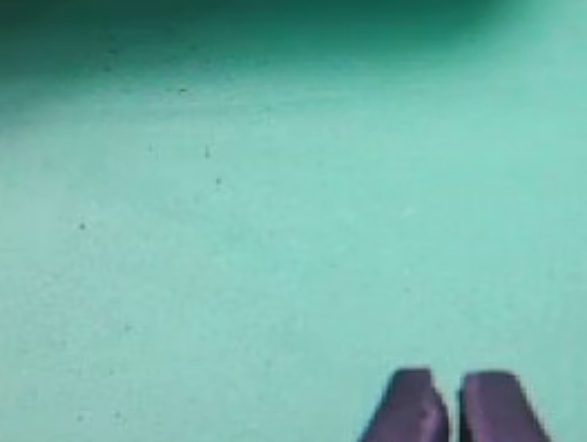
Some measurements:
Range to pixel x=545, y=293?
31 centimetres
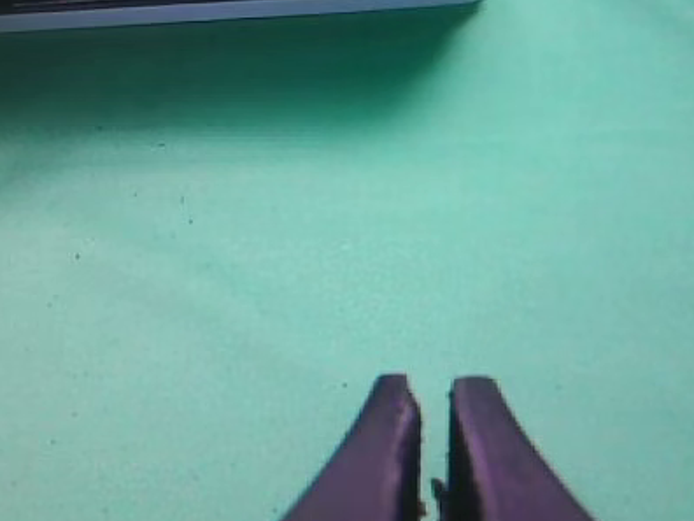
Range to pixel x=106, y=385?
31 centimetres
